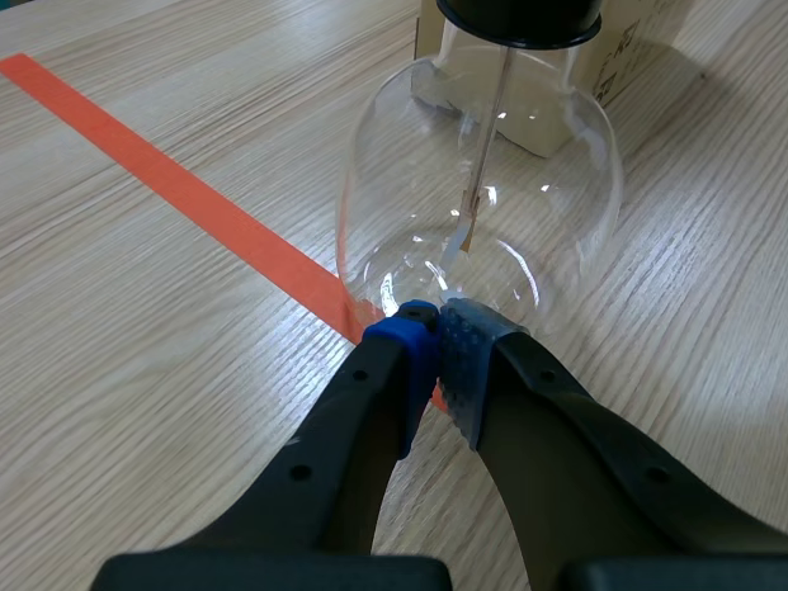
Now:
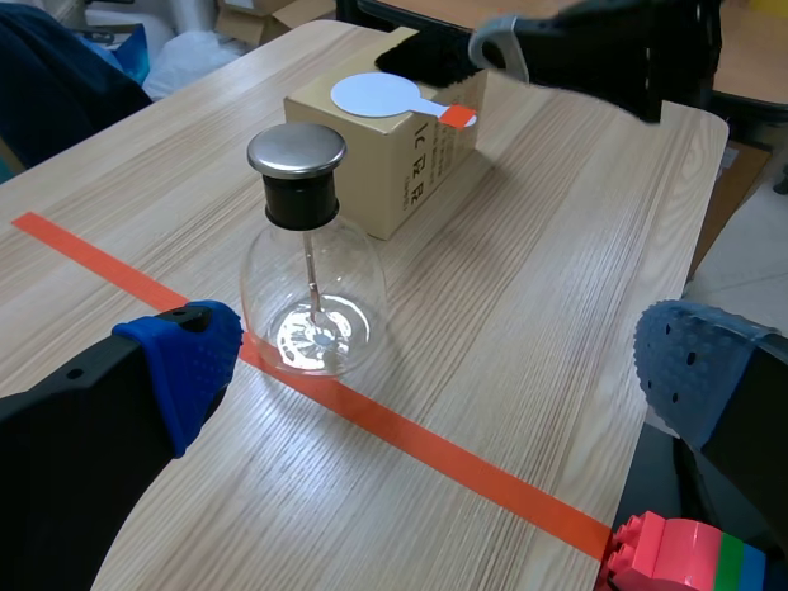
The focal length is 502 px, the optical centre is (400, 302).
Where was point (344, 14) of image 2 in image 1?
out of view
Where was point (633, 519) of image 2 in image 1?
out of view
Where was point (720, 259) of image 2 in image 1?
out of view
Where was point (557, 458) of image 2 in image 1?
out of view
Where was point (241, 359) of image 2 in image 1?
[311, 310]
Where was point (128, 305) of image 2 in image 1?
[142, 201]
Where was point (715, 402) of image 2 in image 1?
on the gripper
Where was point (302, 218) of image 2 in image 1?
[534, 11]
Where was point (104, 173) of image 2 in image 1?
[135, 17]
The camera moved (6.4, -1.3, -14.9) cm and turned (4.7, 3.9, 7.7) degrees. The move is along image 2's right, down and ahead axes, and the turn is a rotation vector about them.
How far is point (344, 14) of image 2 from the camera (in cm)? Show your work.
Same point in image 1: out of view, so can't triangulate
Depth: about 86.0 cm
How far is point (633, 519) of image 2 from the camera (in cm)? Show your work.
Same point in image 1: out of view, so can't triangulate
Depth: about 26.4 cm
